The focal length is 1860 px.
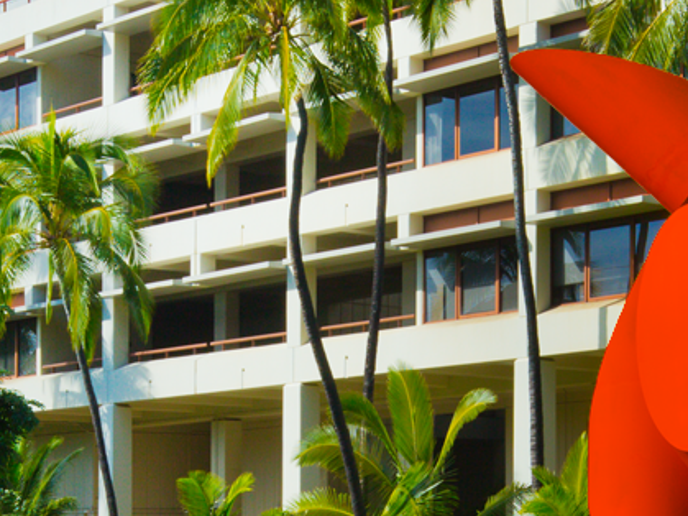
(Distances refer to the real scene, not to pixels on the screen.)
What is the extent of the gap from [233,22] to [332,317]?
13016mm

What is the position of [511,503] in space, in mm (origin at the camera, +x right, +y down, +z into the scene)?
(2535, 3706, 28022)

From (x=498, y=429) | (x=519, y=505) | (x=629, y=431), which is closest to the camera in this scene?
(x=629, y=431)

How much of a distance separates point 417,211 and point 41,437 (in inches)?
656

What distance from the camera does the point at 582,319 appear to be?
31320 millimetres

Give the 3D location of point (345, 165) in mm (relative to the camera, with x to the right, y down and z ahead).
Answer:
(45, -1929, 38871)

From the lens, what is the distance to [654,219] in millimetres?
30850

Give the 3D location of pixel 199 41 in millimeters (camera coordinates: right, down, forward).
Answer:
(-2111, -3165, 27466)

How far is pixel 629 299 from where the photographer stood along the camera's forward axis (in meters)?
12.2

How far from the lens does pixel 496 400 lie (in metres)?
31.4

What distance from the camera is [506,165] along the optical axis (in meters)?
32.7

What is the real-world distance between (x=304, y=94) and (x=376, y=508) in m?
6.90

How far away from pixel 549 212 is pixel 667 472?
20.3 metres

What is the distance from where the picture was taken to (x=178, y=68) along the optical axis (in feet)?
90.2

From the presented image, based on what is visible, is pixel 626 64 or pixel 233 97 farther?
pixel 233 97

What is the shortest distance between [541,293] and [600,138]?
776 inches

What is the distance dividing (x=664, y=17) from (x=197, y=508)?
10.8 m

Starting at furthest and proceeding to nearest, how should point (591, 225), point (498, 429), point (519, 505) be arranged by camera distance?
point (498, 429) → point (591, 225) → point (519, 505)

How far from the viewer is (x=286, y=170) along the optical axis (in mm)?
40145

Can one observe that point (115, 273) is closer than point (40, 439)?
Yes

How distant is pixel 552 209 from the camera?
32.2 m

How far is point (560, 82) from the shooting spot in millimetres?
12542

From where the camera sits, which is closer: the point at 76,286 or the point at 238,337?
the point at 76,286
